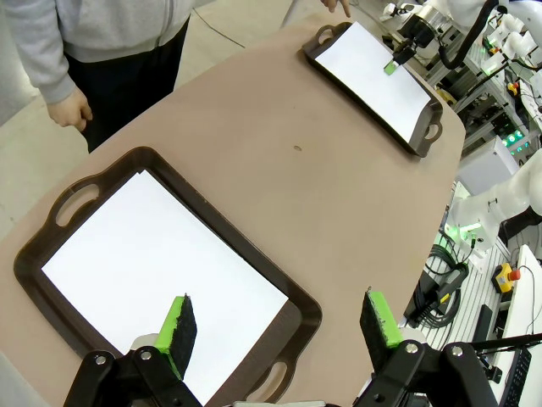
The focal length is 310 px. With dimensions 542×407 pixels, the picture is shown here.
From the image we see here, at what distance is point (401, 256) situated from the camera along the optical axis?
56.2 cm

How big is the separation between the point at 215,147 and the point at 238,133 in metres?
0.053

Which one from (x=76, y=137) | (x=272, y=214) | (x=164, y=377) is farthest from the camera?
(x=76, y=137)

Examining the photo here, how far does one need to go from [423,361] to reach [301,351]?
35.9 centimetres

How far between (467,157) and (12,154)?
297.3 centimetres

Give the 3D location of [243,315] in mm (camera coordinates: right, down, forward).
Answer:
(-39, 157, 421)

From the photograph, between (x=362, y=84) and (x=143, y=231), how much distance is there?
1.985 ft

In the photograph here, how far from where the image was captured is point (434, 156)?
2.338ft

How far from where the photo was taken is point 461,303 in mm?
762

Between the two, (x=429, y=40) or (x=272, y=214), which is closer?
(x=272, y=214)

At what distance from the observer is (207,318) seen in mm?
401

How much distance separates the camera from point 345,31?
75.6 centimetres

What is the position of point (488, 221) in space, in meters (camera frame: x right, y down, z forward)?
(0.659, 0.045, 0.760)

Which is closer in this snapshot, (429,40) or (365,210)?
(365,210)

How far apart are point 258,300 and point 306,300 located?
0.073 m

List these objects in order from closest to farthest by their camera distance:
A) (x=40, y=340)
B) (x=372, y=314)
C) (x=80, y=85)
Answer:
(x=372, y=314) → (x=40, y=340) → (x=80, y=85)

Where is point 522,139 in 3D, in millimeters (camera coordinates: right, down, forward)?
(1918, -510, 1712)

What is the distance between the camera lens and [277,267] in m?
0.443

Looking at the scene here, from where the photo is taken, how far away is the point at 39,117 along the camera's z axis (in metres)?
1.304

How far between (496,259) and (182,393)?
1.199 m

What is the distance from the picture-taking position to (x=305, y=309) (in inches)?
17.61

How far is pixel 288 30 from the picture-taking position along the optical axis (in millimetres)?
694

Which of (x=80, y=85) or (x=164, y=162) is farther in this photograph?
(x=80, y=85)
